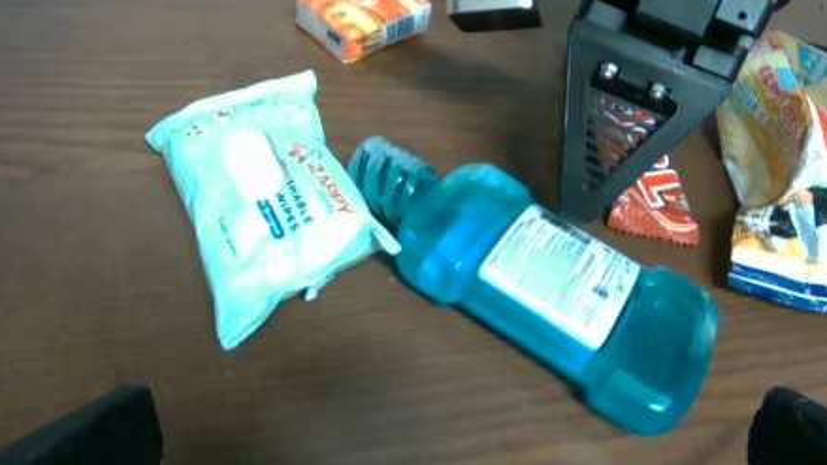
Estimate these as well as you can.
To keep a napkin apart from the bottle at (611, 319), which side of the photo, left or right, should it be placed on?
left
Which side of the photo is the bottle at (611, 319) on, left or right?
right
